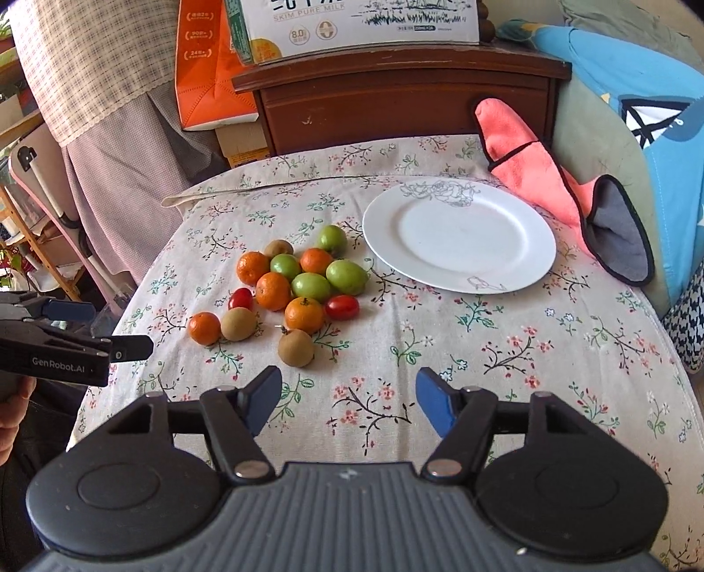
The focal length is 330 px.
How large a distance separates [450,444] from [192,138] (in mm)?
672

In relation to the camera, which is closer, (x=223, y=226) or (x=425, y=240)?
(x=425, y=240)

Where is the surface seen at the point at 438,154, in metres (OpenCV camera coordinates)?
(0.127, -0.198, 0.416)

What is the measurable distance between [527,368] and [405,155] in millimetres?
334

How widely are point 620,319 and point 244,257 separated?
1.179 feet

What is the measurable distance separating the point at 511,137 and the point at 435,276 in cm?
27.2

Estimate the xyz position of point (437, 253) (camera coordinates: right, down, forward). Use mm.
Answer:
(85, -41, 303)

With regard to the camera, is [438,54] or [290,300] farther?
[438,54]

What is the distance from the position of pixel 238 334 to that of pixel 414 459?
0.548 feet

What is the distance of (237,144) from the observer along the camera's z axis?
581 millimetres

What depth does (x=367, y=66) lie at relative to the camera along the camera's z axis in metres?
0.351

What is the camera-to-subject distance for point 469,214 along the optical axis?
0.345 m

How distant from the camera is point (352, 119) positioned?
1.401 ft

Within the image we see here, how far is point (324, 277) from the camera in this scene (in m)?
0.291

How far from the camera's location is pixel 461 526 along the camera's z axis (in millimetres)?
41

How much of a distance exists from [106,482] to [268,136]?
51.6 cm

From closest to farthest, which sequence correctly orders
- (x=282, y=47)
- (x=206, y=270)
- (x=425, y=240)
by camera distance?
(x=425, y=240)
(x=206, y=270)
(x=282, y=47)

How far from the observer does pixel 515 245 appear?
0.300 metres

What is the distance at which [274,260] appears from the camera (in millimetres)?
299

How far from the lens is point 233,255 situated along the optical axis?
1.168 ft

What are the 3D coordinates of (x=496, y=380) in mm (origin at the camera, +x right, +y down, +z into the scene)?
(106, 59, 210)

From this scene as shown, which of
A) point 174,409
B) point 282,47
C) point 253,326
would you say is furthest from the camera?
point 282,47

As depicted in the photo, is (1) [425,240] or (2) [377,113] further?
(2) [377,113]
